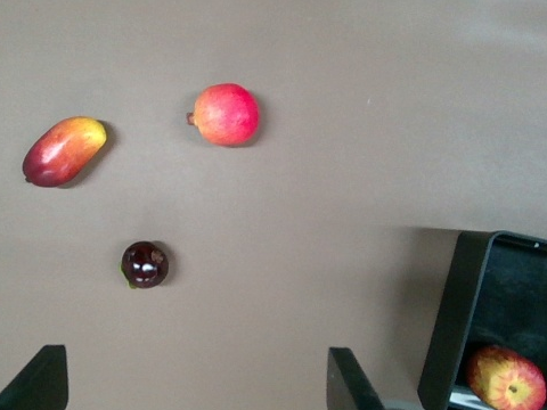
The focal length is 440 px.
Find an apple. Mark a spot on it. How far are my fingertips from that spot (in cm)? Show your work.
Where the fingertips would meet: at (197, 369), depth ≈ 16.4 cm
Apple: at (507, 378), depth ≈ 48.1 cm
Ahead = object depth - fingertip depth = 48.1 - 16.4 = 31.7 cm
Right of the fingertips ≈ 32.1 cm
Down from the fingertips ≈ 13.1 cm
Total distance = sqrt(ahead^2 + right^2 + down^2) = sqrt(31.7^2 + 32.1^2 + 13.1^2) = 47.0 cm
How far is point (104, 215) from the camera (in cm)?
60.7
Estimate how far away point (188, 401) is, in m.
0.602
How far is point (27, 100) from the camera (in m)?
0.615
